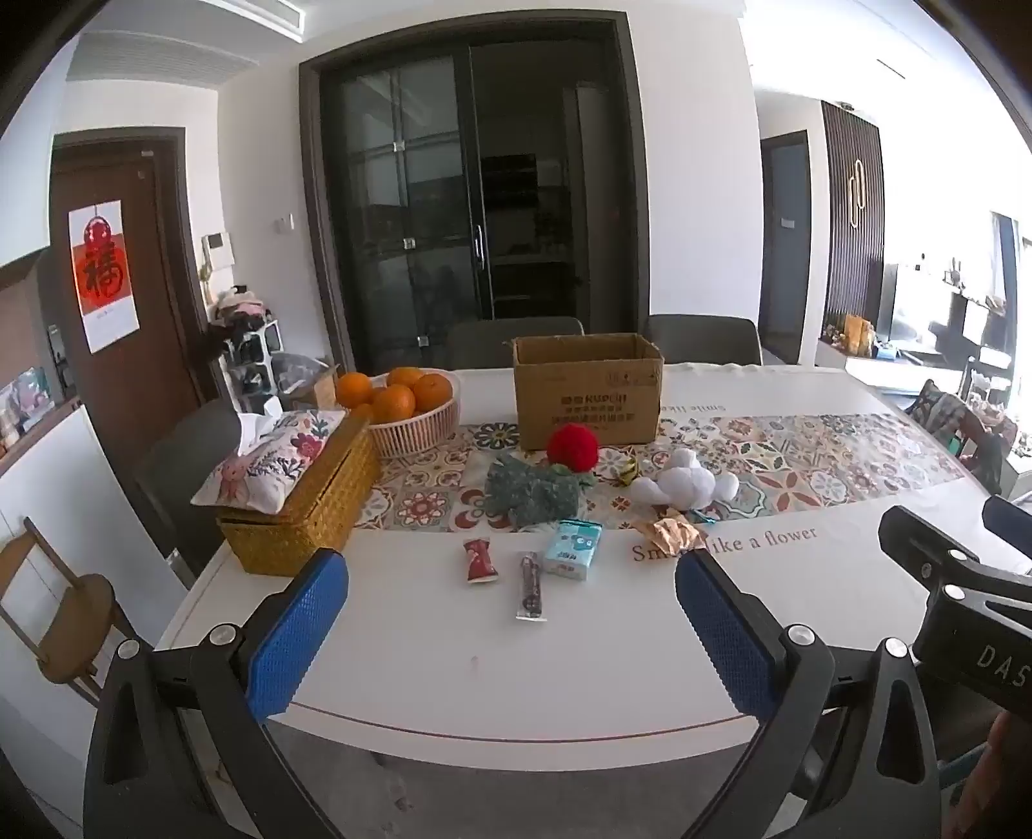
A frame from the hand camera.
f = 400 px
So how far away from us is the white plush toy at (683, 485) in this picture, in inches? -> It's roughly 18.7 in from the lens.
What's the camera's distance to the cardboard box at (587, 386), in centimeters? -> Close to 59.0 cm.
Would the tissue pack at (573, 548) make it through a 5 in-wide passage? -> yes
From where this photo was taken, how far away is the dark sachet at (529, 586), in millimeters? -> Roughly 400 mm from the viewpoint.
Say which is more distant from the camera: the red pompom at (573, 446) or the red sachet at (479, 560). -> the red pompom
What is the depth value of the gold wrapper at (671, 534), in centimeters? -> Somewhere near 42.8 cm.
